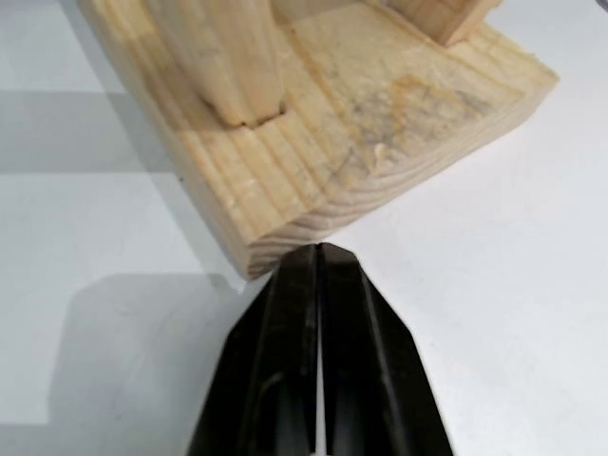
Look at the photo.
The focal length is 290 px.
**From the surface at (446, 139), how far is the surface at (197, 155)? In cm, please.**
Approximately 8.2 cm.

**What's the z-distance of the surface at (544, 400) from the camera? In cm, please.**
I'd estimate 8.7 cm.

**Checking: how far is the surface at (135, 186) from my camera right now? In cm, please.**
Roughly 10.4 cm.

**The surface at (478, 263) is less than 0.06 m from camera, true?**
no

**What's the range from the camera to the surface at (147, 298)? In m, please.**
Its depth is about 0.089 m.

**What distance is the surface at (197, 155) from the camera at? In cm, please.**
8.6 cm, roughly.

